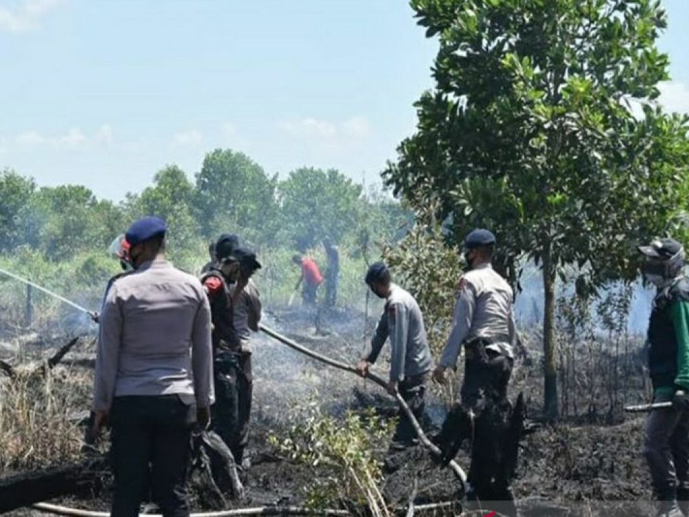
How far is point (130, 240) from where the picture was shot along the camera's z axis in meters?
6.40

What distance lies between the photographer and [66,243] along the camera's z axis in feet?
124

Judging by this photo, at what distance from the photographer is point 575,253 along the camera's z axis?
13761 mm

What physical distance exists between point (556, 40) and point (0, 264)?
24.0 meters

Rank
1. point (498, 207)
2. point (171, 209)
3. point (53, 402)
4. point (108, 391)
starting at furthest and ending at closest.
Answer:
point (171, 209), point (498, 207), point (53, 402), point (108, 391)

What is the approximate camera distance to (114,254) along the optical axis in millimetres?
9277

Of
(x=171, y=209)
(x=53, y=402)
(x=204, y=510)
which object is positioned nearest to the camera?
(x=204, y=510)

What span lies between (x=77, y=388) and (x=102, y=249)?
24041 millimetres

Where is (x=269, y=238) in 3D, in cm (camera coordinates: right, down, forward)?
(-271, -71, 4447)

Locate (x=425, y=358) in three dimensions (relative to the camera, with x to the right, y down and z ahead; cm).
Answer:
(68, 84, 1033)

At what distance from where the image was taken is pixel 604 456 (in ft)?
33.8

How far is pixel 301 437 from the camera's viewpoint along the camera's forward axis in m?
7.96

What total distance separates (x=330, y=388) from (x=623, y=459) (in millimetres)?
7572

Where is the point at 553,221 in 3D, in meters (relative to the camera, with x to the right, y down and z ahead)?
(2.28, -0.40, 13.39)

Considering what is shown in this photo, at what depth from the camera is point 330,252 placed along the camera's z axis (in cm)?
3722

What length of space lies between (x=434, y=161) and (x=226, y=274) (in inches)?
208

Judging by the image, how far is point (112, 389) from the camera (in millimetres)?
6291

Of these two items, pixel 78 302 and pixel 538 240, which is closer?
pixel 538 240

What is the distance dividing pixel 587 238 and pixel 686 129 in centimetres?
160

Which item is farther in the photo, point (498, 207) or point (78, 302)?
point (78, 302)

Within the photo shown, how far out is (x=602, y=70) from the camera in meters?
13.7

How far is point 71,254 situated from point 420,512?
31.2m

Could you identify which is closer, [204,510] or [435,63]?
[204,510]
